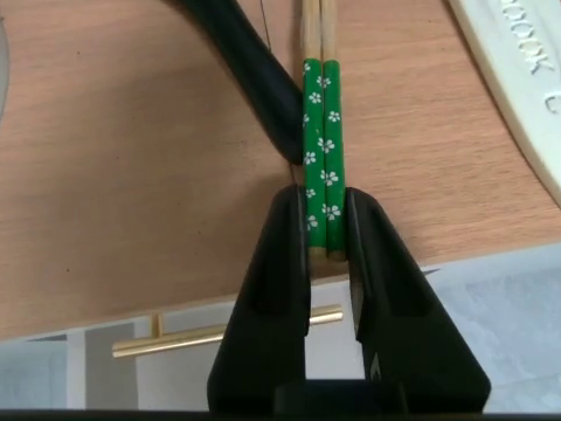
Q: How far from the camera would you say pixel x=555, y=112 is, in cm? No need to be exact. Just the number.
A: 16
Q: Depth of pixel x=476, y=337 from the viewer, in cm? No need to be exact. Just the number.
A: 83
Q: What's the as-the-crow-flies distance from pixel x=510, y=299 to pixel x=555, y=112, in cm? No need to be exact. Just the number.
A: 85
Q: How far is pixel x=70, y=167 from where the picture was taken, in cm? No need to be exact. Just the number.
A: 16
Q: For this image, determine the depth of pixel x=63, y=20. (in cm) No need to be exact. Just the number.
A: 18
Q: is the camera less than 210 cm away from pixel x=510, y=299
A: Yes.
